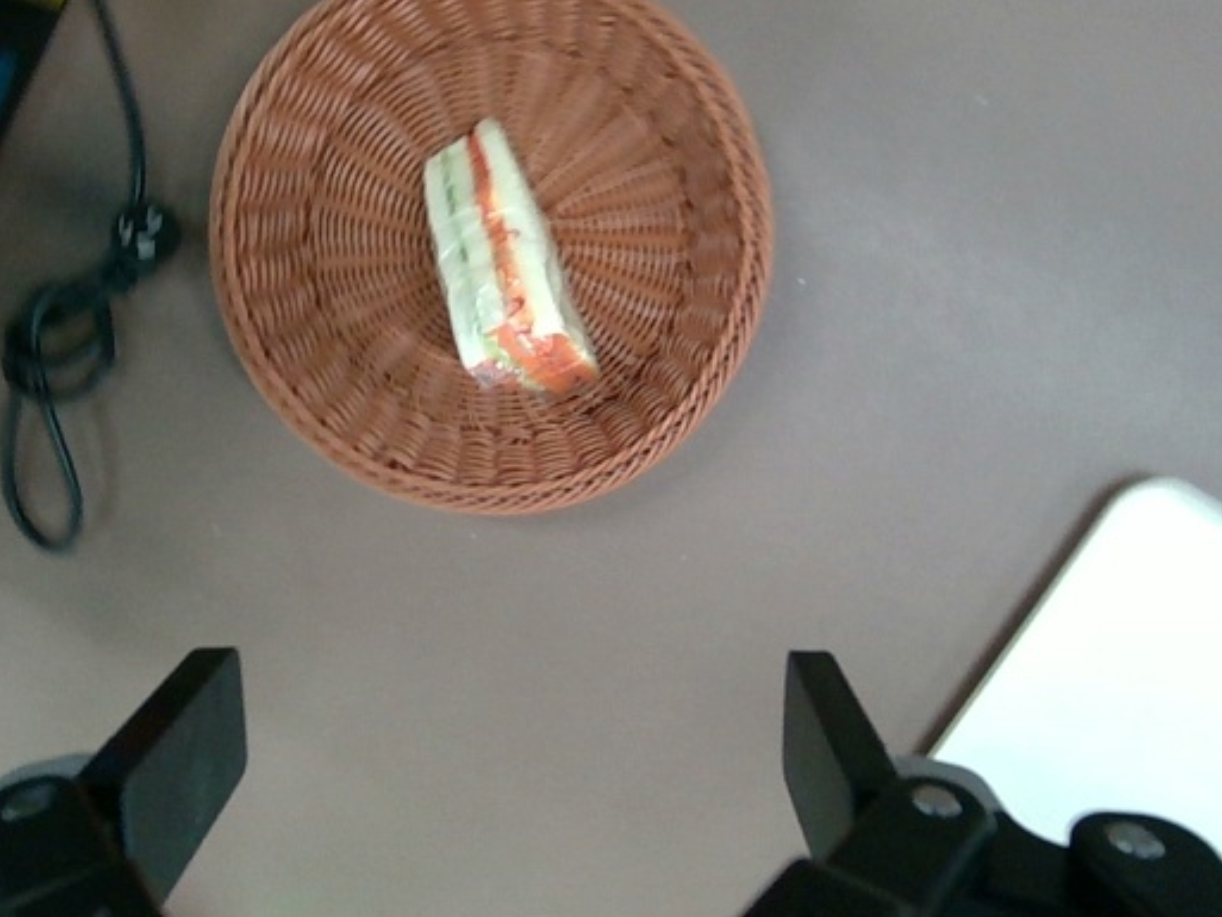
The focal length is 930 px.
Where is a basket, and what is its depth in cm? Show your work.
Position in the image: (322, 141)
Edge pixels: (208, 232), (770, 232)
Span in pixels = 770 − 208 = 562 px
True span ≈ 29.1 cm
Depth = focal length × true span / span in pixels = 930 × 29.1 / 562 = 48.2 cm
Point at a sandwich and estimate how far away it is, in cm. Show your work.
Position in the image: (508, 260)
Edge pixels: (440, 286), (554, 245)
Span in pixels = √((554 − 440)² + (286 − 245)²) = 121 px
True span ≈ 5.8 cm
Depth = focal length × true span / span in pixels = 930 × 5.8 / 121 = 44.6 cm
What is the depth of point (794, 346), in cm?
54.0
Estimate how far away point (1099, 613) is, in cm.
55.9
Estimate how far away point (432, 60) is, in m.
0.503
